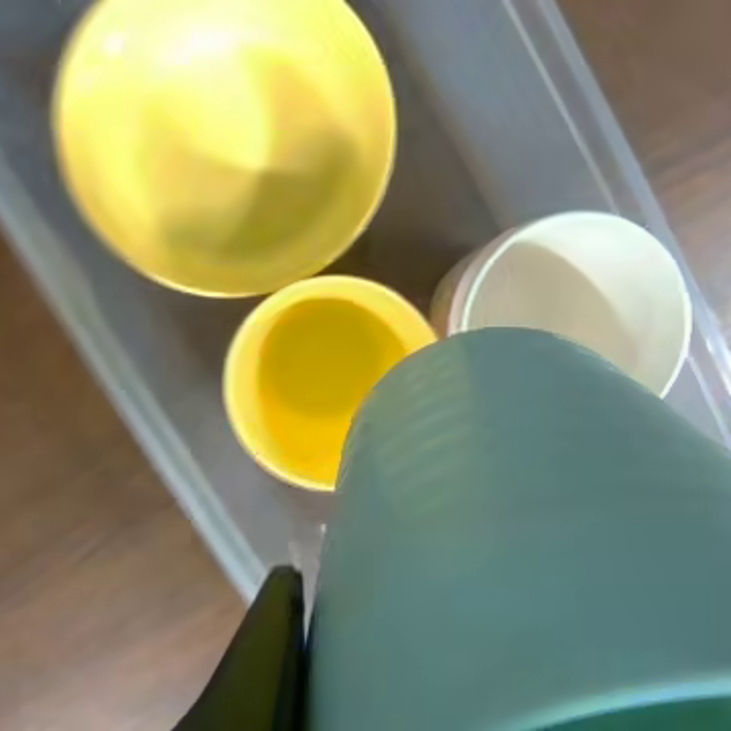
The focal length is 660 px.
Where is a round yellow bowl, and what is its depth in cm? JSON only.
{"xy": [224, 122], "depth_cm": 27.7}
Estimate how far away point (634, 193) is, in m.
0.318
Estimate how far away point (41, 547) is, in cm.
32.2
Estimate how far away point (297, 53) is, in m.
0.256
